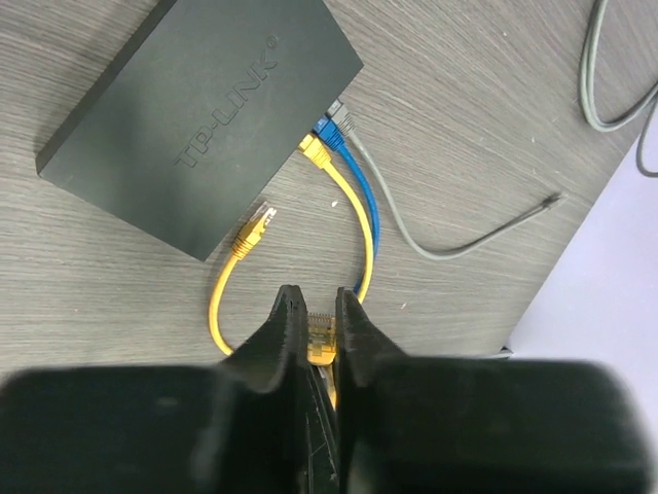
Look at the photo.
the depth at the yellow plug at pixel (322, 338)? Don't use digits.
fifteen centimetres
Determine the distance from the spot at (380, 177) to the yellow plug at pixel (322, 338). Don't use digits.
nineteen centimetres
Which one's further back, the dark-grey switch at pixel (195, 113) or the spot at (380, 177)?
the spot at (380, 177)
